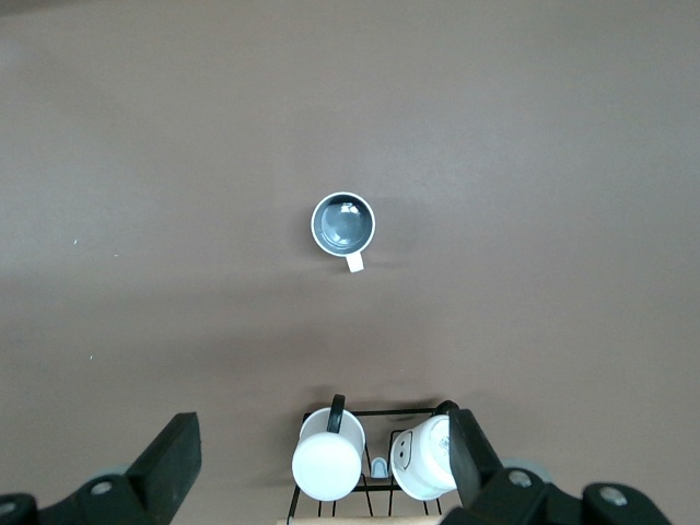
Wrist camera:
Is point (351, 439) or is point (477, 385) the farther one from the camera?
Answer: point (477, 385)
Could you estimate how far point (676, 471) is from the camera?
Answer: 26.3 inches
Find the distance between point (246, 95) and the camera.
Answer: 24.4 inches
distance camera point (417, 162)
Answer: 24.6 inches
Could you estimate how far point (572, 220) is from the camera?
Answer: 24.7 inches
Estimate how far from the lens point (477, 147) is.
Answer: 24.4 inches
